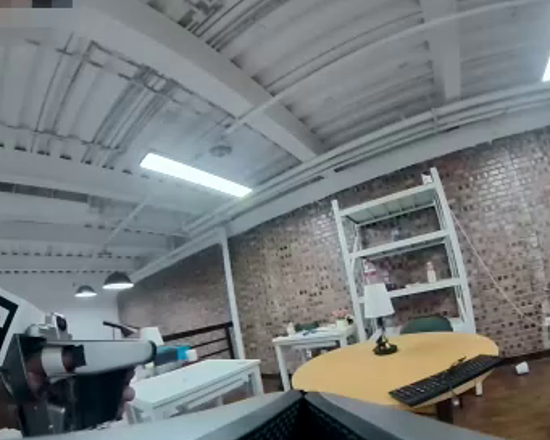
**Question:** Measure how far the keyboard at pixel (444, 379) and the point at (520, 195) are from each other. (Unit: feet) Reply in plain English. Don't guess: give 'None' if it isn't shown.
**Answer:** The distance of the keyboard at pixel (444, 379) from the point at (520, 195) is about 8.0 ft.

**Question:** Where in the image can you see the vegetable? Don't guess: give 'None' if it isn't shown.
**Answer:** None

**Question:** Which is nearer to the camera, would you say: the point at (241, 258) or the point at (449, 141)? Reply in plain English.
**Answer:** Comparing the point at (241, 258) and the point at (449, 141), the smaller distance from the camera belongs to the point at (449, 141).

